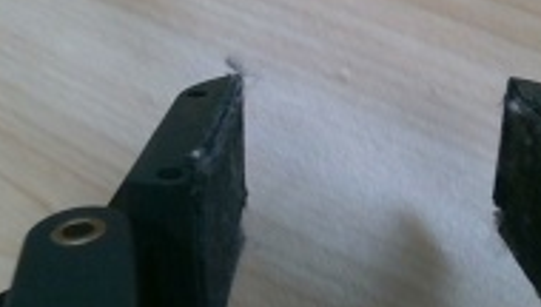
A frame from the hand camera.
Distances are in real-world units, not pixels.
[request] Straight-line distance, pixel column 266, row 106 to pixel column 115, row 29?
[reply] 0.035 metres or so.
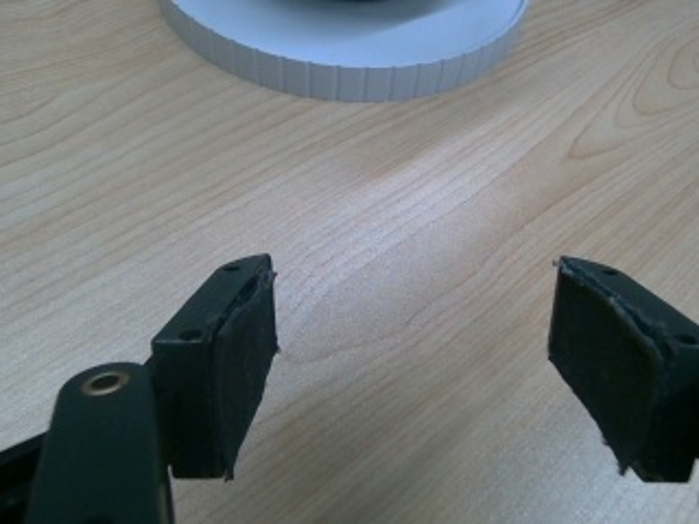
[request] Straight-line distance, pixel column 202, row 354 to pixel column 29, row 243?
[reply] 0.106 metres or so.
